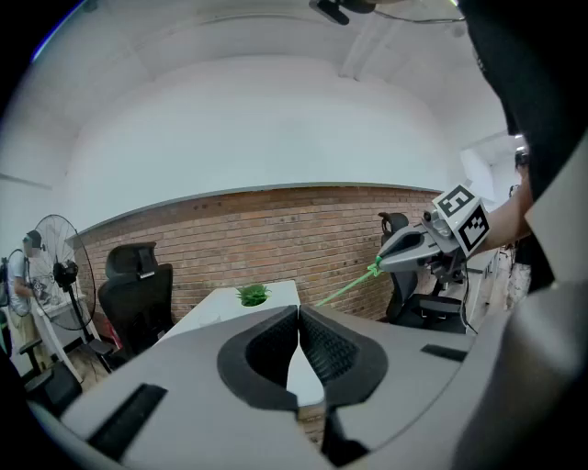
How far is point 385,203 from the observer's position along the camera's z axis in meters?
1.17

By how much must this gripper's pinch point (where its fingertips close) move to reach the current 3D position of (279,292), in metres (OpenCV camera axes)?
(-0.104, 0.298, 0.708)

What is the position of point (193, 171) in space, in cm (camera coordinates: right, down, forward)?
(-70.6, -44.8, 78.4)

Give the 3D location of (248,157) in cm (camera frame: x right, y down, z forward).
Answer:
(-31.5, -52.7, 83.5)

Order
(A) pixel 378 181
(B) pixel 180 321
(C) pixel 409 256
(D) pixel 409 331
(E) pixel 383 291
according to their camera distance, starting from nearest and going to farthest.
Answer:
(D) pixel 409 331 → (C) pixel 409 256 → (B) pixel 180 321 → (A) pixel 378 181 → (E) pixel 383 291

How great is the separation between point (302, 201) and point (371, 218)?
0.64 m

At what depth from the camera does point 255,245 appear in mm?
997

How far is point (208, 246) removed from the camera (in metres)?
0.94

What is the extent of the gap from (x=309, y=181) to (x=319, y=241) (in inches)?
18.22

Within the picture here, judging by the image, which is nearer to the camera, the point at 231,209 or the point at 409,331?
the point at 409,331

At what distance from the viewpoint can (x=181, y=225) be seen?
0.90 m

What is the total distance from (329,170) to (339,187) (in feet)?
0.72

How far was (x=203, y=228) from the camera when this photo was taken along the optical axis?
93.0cm

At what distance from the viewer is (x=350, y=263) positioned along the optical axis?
112.1 centimetres

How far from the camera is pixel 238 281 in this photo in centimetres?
97.7

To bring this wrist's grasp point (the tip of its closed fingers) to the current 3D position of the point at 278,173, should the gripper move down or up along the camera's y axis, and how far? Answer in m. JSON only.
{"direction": "up", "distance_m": 0.463}

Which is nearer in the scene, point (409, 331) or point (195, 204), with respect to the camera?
point (409, 331)

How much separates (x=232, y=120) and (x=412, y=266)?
1.27 meters

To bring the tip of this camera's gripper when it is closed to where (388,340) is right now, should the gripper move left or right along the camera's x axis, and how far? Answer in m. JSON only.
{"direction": "right", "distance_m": 0.037}

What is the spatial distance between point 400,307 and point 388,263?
891mm

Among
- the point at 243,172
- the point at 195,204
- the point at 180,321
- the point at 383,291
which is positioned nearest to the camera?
the point at 180,321

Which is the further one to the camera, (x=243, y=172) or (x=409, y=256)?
(x=243, y=172)

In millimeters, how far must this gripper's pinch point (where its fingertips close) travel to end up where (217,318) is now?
488

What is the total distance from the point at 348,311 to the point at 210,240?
1308 mm

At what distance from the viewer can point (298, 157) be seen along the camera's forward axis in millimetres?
884

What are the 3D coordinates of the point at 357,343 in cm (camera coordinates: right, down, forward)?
(3.0, 5.2, 5.3)

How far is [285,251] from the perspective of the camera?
103.3 cm
